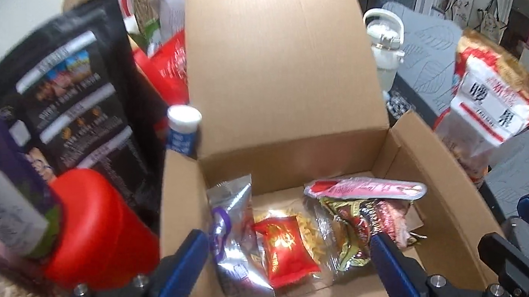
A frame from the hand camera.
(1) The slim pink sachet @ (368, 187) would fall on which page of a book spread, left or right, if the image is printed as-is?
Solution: Right
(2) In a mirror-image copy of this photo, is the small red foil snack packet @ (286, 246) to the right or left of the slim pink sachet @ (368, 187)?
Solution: Right
